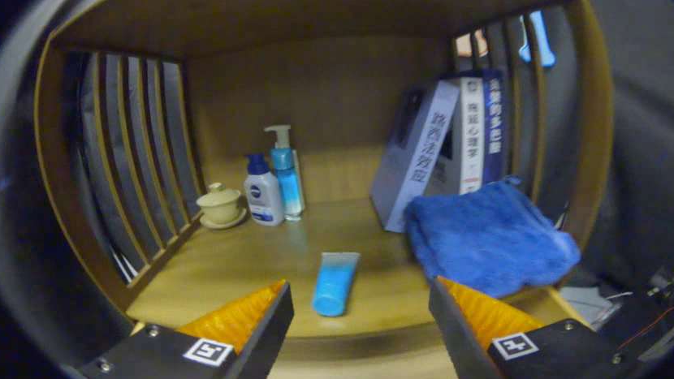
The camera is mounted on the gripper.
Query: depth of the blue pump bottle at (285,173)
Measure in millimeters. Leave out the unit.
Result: 438
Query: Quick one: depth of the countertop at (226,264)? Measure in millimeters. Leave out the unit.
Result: 340
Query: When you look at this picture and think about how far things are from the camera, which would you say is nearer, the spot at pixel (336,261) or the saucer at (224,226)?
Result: spot at pixel (336,261)
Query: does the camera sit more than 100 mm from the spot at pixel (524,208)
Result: yes
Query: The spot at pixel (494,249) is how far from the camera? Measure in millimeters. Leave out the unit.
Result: 222
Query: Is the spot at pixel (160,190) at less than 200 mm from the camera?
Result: no
